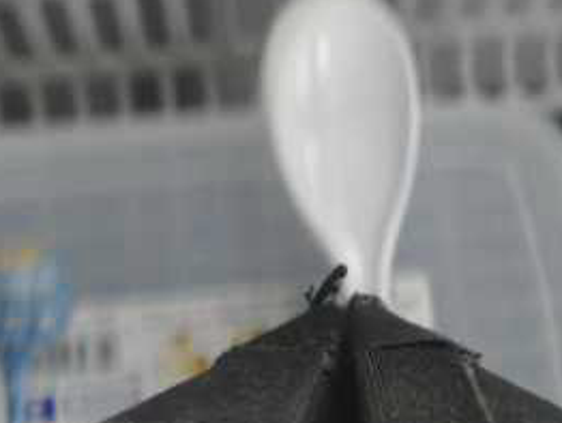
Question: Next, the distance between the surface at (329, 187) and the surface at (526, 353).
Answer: 2.7 in.

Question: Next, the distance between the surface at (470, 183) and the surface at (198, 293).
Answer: 3.2 in.

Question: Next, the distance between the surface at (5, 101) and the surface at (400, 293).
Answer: 7.2 in.

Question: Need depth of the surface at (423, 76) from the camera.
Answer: 18.9 in.

